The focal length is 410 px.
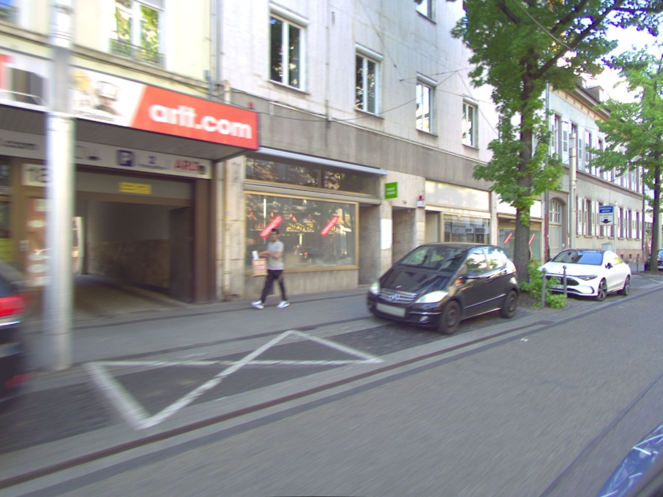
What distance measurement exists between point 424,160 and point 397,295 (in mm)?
8923

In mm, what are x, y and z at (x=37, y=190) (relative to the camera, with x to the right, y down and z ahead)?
(-5149, -985, 7014)

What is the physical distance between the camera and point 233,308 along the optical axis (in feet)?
28.9

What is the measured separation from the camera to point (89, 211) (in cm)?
1741

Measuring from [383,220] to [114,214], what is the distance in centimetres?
967

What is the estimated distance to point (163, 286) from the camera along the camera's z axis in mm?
11125

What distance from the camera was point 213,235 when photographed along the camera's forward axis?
945 cm

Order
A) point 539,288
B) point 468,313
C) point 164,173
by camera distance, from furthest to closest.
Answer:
point 539,288, point 164,173, point 468,313

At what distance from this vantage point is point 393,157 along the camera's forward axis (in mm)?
14092

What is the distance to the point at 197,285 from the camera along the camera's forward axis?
9199mm

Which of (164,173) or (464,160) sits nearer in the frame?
(164,173)

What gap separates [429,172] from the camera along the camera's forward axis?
1555 centimetres

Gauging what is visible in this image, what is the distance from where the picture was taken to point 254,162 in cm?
1270

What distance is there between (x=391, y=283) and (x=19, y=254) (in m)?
6.01

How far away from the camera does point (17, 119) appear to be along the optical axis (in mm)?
6337

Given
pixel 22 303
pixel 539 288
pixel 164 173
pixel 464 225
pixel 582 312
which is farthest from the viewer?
pixel 464 225

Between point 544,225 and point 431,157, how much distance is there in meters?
11.1

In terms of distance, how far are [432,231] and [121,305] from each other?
11.7 metres

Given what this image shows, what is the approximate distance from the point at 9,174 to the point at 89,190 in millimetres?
1324

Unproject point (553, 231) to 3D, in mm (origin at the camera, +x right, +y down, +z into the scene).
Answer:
(13171, -964, 24971)

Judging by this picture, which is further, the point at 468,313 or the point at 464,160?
the point at 464,160

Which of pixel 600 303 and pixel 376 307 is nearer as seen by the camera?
pixel 376 307

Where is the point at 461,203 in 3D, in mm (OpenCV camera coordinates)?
(5354, -1771, 17197)
